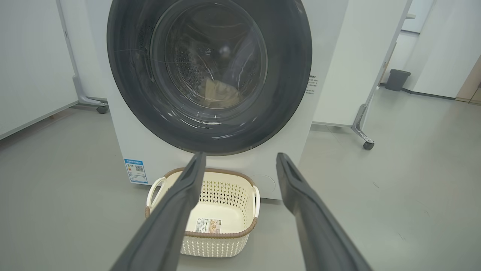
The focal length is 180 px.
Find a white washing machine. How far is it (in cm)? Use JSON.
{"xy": [214, 64], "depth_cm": 49.6}
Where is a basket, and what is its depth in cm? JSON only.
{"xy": [229, 200], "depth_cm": 62.7}
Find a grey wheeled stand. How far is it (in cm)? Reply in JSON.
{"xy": [368, 146], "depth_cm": 109.8}
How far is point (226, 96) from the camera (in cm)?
52.5
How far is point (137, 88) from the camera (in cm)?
45.8
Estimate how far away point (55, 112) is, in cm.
105.4
